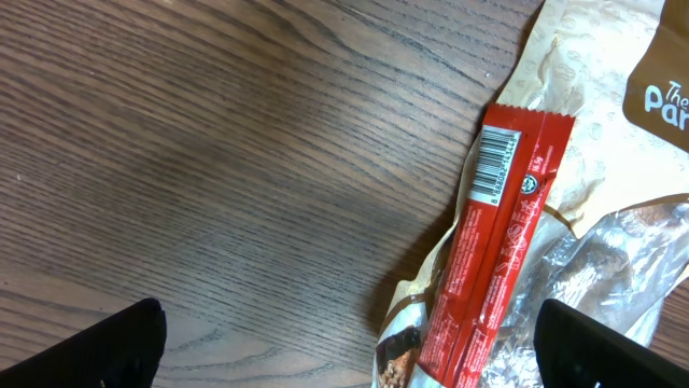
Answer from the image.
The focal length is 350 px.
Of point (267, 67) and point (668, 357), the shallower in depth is point (267, 67).
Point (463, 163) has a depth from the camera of 6.4in.
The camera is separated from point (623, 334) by 6.4in.
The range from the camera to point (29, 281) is 6.5in.
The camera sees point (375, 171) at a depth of 6.4in.
